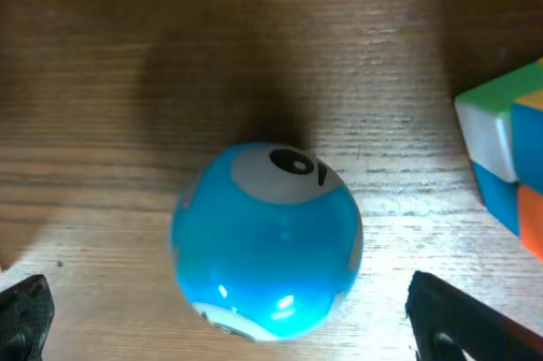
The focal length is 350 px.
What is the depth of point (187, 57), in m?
0.123
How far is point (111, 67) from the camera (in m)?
0.127
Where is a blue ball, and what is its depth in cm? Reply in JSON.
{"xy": [268, 225], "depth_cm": 8.8}
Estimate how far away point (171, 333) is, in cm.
17.6
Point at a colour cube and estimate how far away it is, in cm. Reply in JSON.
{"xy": [511, 110], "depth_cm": 9.4}
